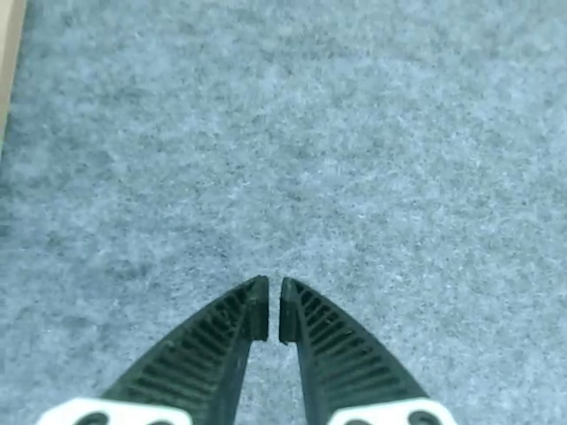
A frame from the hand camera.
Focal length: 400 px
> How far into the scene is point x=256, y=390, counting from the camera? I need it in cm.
14.7
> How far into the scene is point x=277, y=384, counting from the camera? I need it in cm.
14.8
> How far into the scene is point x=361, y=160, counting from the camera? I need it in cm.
16.0
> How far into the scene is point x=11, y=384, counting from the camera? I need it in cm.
13.6
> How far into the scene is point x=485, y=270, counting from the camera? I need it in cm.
16.2
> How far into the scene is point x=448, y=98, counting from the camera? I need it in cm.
16.8
